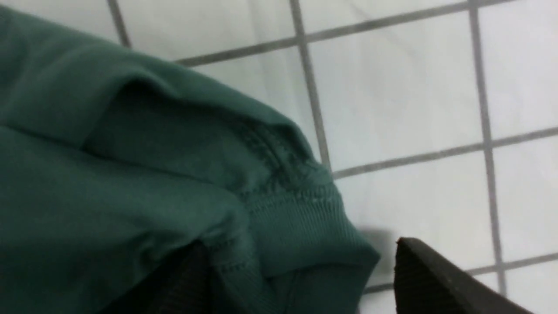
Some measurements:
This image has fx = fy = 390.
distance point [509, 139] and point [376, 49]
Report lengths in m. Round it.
0.05 m

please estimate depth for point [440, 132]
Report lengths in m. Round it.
0.11 m

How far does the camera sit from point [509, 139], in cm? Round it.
11 cm

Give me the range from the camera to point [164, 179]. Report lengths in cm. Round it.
10 cm

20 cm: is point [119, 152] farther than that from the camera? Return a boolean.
false

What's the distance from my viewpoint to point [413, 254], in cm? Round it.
10 cm

